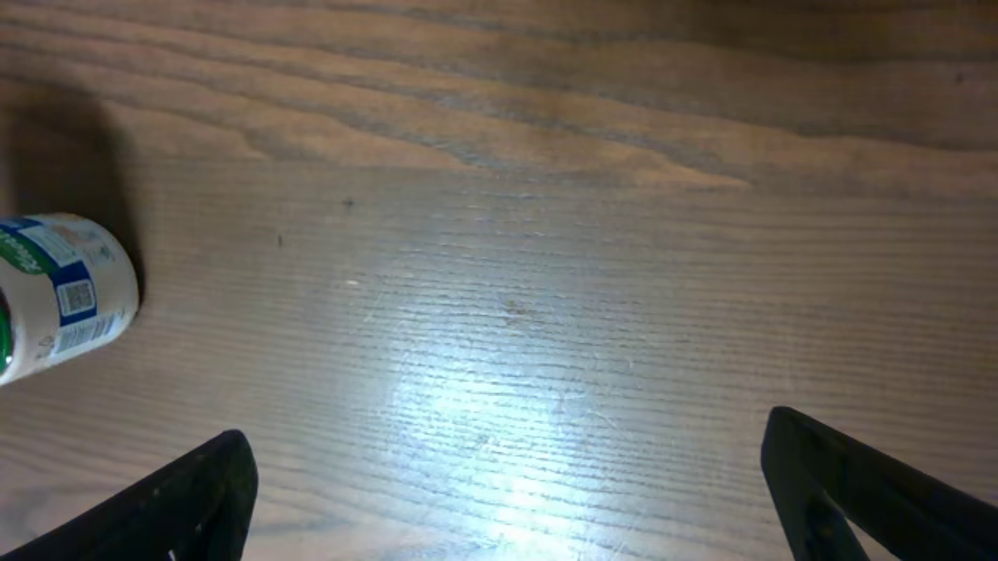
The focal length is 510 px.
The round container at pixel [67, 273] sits 20.7 cm from the camera.
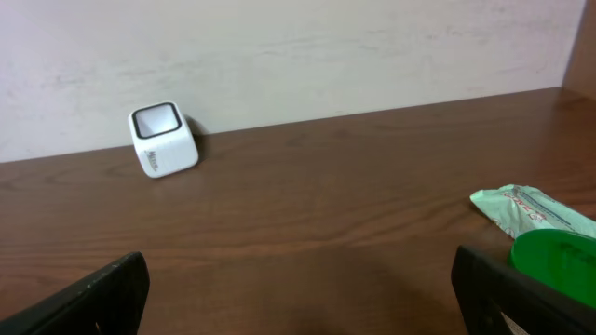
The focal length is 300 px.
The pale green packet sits 29.3 cm from the camera.
